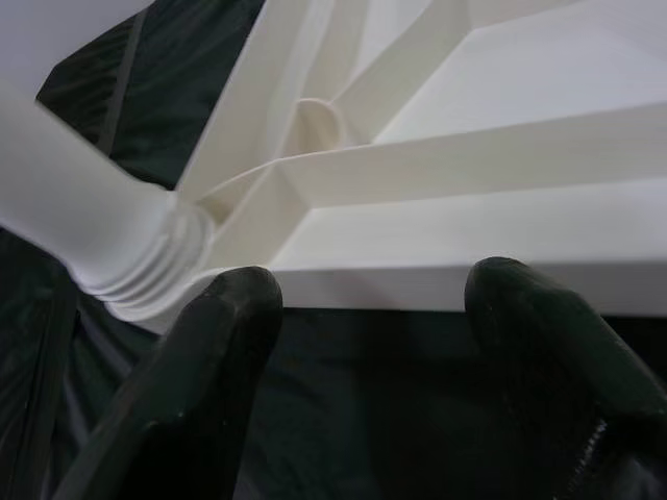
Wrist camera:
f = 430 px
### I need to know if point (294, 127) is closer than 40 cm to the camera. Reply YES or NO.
YES

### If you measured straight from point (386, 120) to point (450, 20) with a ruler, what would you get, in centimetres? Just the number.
5.9

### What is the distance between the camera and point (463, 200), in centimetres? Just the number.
15.0

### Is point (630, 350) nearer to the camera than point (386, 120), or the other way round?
point (630, 350)

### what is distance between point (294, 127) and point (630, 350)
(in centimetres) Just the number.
16.5

